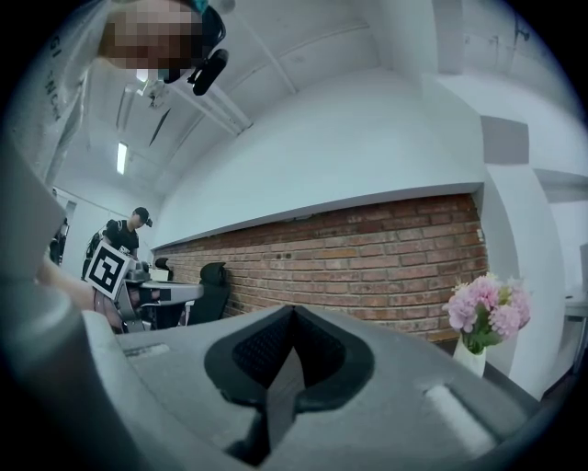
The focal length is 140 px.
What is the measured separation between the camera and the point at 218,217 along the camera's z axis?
3.700 ft

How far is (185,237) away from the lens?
1431 millimetres

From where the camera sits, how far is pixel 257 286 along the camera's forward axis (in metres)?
0.89

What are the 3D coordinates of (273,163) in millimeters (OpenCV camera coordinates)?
(-175, -551, 974)

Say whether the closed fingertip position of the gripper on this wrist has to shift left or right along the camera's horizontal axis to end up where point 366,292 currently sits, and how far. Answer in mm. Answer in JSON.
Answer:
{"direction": "right", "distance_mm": 337}

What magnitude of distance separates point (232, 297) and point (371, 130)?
1504 millimetres

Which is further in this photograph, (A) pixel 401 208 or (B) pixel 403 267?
(A) pixel 401 208

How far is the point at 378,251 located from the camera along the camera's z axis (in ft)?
2.02

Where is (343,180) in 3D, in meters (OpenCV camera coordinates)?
(0.238, -0.281, 0.658)

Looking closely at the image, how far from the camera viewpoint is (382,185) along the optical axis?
55.6cm

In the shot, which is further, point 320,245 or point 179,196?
point 179,196

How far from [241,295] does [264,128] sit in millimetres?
1660

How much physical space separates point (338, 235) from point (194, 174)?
2752 mm

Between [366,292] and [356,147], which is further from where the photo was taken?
[356,147]

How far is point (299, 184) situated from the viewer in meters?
0.79

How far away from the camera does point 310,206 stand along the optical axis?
2.364 ft

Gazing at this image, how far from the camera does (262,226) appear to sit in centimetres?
102.3

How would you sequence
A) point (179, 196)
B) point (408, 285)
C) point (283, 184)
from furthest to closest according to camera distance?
point (179, 196)
point (283, 184)
point (408, 285)

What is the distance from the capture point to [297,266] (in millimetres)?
798

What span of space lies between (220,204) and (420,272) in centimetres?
149.7

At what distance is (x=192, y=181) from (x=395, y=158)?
276.2 cm

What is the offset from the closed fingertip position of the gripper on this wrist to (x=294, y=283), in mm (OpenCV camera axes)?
(-4, 224, 667)

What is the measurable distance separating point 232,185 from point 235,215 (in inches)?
14.58

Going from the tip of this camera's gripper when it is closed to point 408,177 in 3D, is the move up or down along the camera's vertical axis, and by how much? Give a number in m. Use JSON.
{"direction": "up", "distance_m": 0.322}

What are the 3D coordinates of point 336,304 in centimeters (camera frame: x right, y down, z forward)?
(20.1, 34.4, 63.3)

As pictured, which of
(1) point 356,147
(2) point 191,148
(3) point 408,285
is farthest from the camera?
(2) point 191,148

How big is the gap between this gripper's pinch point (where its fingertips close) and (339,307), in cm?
63.7
